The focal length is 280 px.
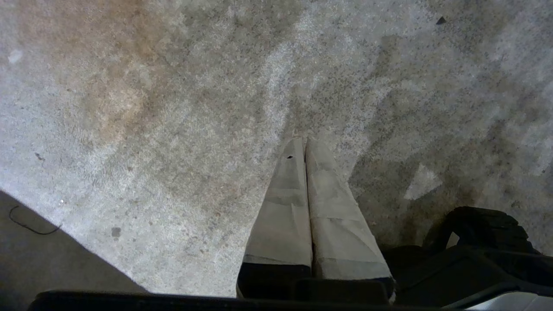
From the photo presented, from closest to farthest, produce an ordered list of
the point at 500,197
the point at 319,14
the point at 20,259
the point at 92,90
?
1. the point at 319,14
2. the point at 92,90
3. the point at 500,197
4. the point at 20,259

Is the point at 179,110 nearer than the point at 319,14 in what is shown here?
No

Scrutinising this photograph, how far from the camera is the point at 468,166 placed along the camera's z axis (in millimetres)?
476

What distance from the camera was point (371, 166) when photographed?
480 millimetres

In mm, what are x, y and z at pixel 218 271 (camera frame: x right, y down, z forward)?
(-112, 216, 541)

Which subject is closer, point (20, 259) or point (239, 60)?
point (239, 60)

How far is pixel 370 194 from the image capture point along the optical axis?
49.4cm

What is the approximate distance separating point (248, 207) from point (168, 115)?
0.210m

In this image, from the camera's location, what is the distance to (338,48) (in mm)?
433

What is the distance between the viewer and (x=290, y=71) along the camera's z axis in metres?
0.443

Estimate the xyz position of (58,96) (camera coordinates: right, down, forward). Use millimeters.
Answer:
(-362, -106, 464)

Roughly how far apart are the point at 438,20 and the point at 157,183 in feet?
1.731

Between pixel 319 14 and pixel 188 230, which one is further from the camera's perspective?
pixel 188 230

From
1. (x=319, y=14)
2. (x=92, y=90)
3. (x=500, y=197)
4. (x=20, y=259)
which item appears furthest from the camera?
(x=20, y=259)

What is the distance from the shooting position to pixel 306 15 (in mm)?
421

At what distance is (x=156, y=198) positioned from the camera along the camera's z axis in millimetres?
503

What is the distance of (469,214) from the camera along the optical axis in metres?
0.439

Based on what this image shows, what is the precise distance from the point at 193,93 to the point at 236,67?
8.3 cm

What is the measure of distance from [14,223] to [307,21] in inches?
25.35

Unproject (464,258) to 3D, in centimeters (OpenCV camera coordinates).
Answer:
(21.0, 10.9, 30.9)

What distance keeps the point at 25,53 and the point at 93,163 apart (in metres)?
0.198

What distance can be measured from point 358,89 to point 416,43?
0.108 m

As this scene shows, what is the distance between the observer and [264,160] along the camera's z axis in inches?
18.93
